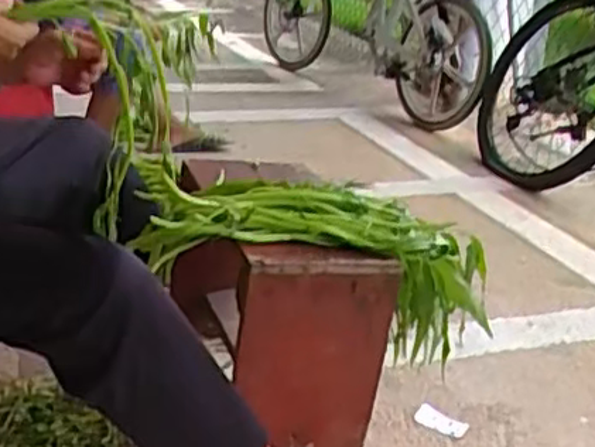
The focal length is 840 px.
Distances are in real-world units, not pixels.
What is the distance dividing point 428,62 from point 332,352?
1.40m

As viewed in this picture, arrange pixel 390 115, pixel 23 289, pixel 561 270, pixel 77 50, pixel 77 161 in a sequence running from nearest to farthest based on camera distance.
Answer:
1. pixel 23 289
2. pixel 77 50
3. pixel 77 161
4. pixel 561 270
5. pixel 390 115

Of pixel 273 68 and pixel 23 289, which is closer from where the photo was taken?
pixel 23 289

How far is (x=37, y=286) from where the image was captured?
2.730 ft

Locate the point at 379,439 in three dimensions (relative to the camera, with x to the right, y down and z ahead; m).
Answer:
(0.118, 0.309, 1.199)

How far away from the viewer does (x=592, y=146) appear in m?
1.91

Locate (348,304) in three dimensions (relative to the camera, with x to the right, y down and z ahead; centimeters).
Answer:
(6.2, 9.9, 102.0)

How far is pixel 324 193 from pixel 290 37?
5.529 feet

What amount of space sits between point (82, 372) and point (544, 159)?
153.1 cm

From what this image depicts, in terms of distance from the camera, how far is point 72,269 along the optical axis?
82.4 cm

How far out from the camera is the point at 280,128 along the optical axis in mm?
2142

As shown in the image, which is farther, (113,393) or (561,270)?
(561,270)

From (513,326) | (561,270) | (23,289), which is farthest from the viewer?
(561,270)

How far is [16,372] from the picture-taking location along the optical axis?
1.29 meters

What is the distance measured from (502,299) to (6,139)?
3.222ft

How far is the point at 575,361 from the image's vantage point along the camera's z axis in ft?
4.60

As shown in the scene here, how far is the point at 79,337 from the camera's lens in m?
0.84

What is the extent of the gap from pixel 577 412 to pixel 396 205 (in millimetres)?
463

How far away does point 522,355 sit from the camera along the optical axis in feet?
4.65

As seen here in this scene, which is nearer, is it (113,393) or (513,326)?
(113,393)

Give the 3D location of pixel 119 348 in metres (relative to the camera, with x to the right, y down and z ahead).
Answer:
(-0.179, 0.126, 0.850)

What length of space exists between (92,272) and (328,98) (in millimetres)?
1448

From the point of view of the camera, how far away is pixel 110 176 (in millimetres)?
1009
